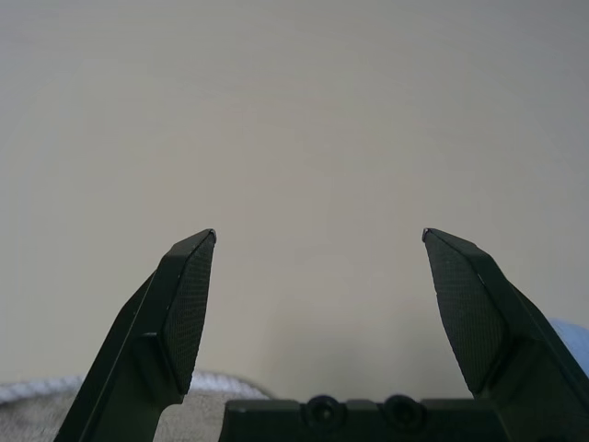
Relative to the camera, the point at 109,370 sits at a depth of 0.069 meters.
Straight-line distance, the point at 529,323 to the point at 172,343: 0.079 meters.
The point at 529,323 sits 0.077 meters from the camera.
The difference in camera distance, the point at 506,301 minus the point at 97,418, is 0.021 meters.
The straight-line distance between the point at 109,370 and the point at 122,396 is 0.006 meters.
